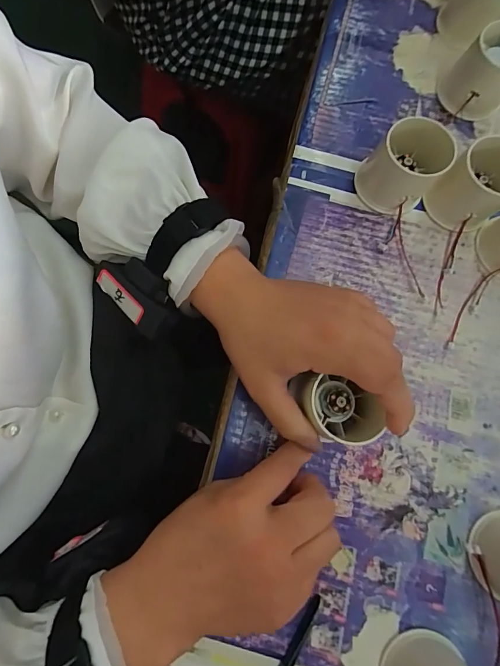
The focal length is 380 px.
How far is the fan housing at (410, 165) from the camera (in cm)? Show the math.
Endpoints: (441, 125), (365, 206)
True size ≈ 8.8 cm
Apparent size = √((441 − 365)² + (206 − 125)²) = 111 px
Distance from the camera = focal length × true size / apparent size = 380 × 8.8 / 111 = 30.1 cm
